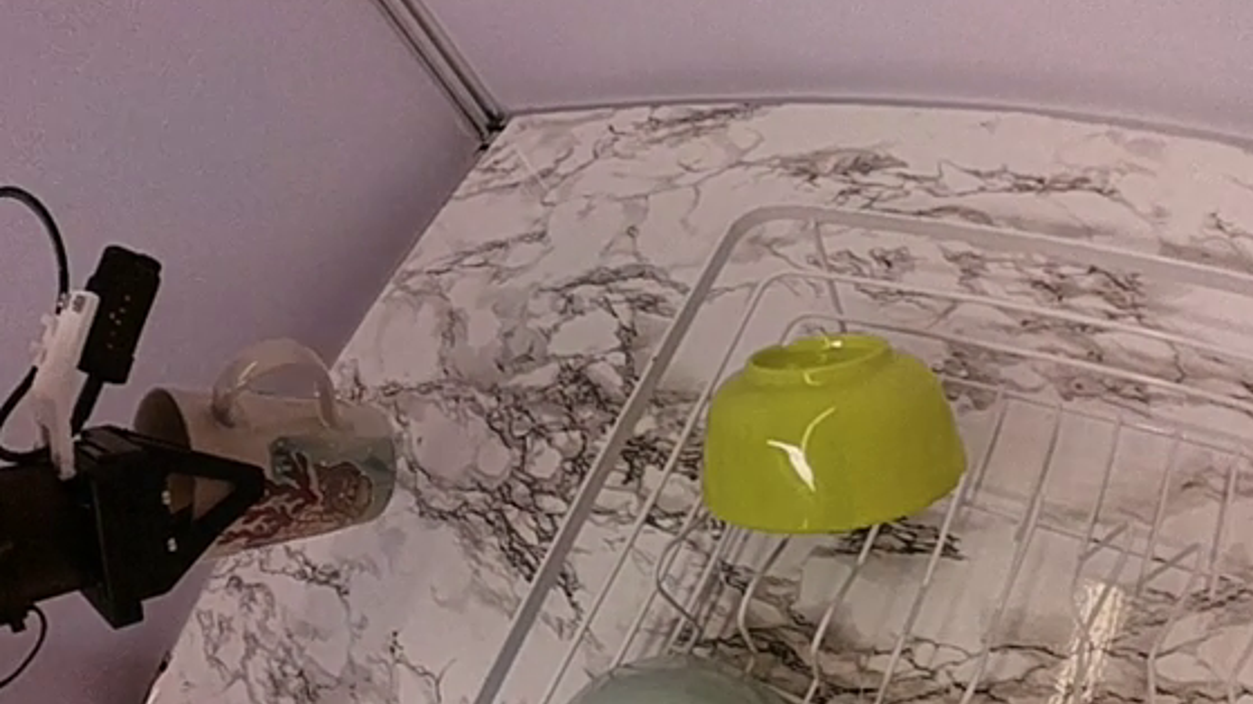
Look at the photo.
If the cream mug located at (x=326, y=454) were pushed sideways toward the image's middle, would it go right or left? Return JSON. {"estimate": "right"}
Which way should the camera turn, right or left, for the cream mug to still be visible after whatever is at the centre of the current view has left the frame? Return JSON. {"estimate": "left"}
